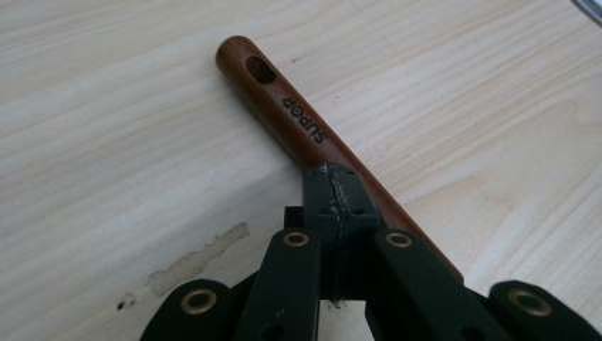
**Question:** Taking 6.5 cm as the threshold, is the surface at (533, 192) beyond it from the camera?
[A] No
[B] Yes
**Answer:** [B] Yes

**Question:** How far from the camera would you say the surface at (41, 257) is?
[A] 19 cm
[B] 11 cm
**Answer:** [B] 11 cm

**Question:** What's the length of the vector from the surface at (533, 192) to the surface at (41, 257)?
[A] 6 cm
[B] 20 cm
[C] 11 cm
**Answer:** [B] 20 cm

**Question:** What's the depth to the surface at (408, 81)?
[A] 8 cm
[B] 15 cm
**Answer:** [B] 15 cm

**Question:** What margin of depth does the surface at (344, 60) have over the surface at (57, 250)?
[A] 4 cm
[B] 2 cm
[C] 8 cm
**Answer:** [A] 4 cm

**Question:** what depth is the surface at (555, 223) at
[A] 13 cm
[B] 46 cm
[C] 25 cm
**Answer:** [A] 13 cm

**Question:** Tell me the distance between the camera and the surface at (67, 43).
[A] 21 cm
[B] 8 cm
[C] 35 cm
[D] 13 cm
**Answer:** [D] 13 cm

